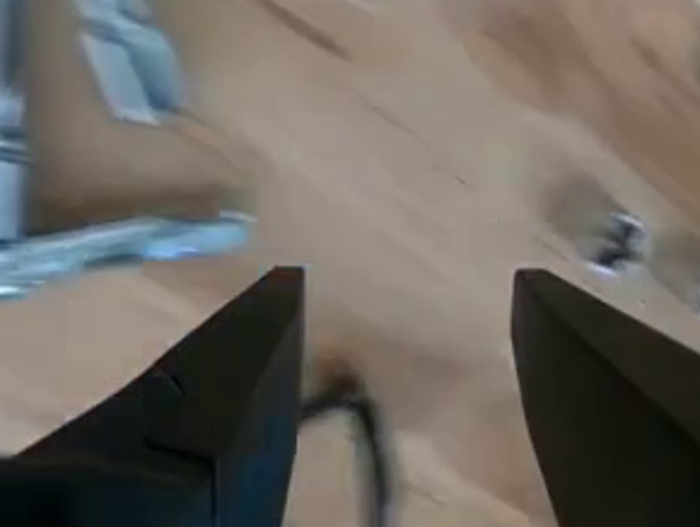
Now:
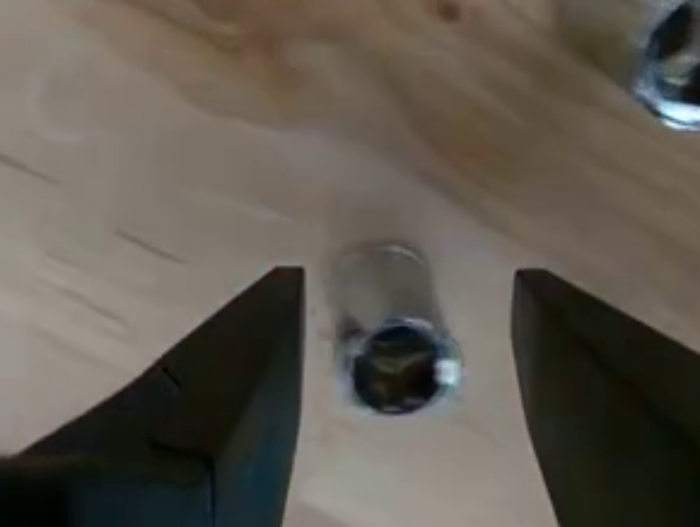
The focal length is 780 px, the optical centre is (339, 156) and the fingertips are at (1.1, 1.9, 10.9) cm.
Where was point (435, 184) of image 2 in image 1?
[621, 152]
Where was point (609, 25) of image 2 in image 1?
out of view
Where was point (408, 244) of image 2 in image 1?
[600, 187]
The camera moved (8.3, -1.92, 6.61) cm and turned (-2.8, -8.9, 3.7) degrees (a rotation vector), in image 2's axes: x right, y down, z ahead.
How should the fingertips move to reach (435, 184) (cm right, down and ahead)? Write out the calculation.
Match in image 1: (621, 152)
Lens distortion: small
With the camera's turn undone = (621, 152) rotated by (2.8, 8.9, -3.7) degrees = (766, 88)
Shift in x = 766 − 435 = 331 px
Pixels from centre = 766 − 339 = 427 px
Depth = (focal length × move right − pixels from centre × move ahead) / shift = (780 × 8.3 − 427 × 6.61) / 331 = (6474 − 2822.47) / 331 = 3651.53 / 331 = 11.0 cm
Right of the camera = (x − centre x) × depth / focal length = (435 − 339) × 11.0 / 780 = 1.4 cm
Down from the camera = (y − centre y) × depth / focal length = (184 − 156) × 11.0 / 780 = 0.4 cm
Offset = (right, down, depth) − fingertips = (1.4, 0.4, 11.0) − (1.1, 1.9, 10.9) = (0.3, -1.5, 0.1) cm
Is that point where the fingertips would close? maybe
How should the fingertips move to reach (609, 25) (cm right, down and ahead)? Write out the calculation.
Match in image 1: out of view, so can't triangulate
Estimated depth ≈ 9.0 cm
Right of the camera = (x − centre x) × depth / focal length = (609 − 339) × 9.0 / 780 = 3.1 cm
Down from the camera = (y − centre y) × depth / focal length = (25 − 156) × 9.0 / 780 = -1.5 cm
Offset = (right, down, depth) − fingertips = (3.1, -1.5, 9.0) − (1.1, 1.9, 10.9) = (2.0, -3.4, -1.9) cm
Is that point where the fingertips would close? no
